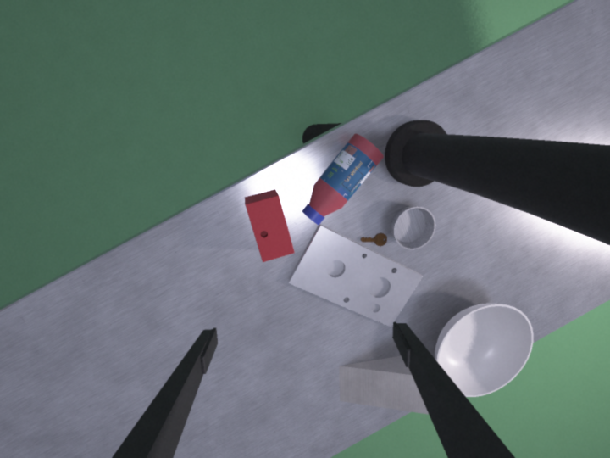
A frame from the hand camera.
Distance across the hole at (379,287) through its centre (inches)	1.4
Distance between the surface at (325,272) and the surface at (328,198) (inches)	4.9
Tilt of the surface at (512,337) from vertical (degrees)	40
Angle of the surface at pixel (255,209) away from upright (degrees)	90
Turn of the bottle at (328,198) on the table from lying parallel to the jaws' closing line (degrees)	49
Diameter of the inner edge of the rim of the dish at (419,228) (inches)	2.4
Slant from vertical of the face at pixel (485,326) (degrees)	86
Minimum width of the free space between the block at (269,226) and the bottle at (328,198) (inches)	1.0
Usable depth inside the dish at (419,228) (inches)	0.7
